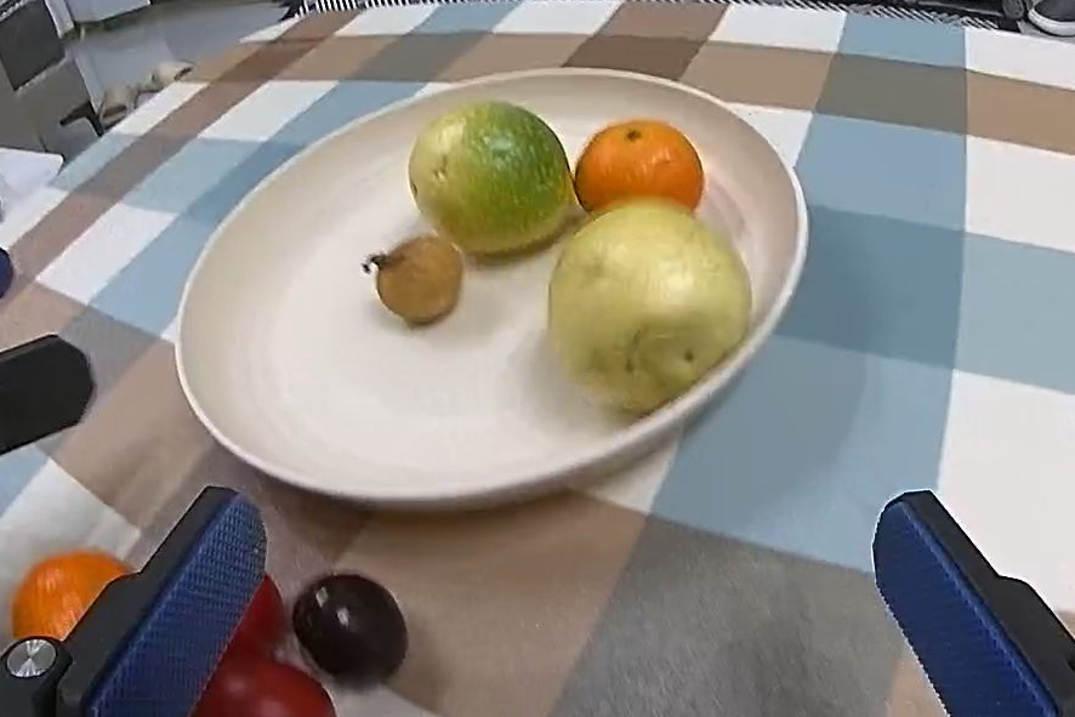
Query: Going from the bottom of the image toward the top, which do you get to later: the orange located at (640, 159) or the small brown fruit located at (416, 279)?
Result: the orange
Query: Would a computed width ratio of the small brown fruit located at (416, 279) over the green-yellow fruit located at (646, 290) above one be a mistake?
Result: yes
Query: If a slot were cut just big enough for the small brown fruit located at (416, 279) to pass through lying flat, could the green-yellow fruit located at (646, 290) also pass through it?
Result: no
Query: When the small brown fruit located at (416, 279) is spotted after the orange located at (640, 159) during a straight side-to-side glance across the photo, toward which side, right or left, is the glance moving?
Result: left
Query: After mirroring the image horizontally, which of the two has the larger x coordinate, the orange located at (640, 159) or the small brown fruit located at (416, 279)?
Result: the small brown fruit
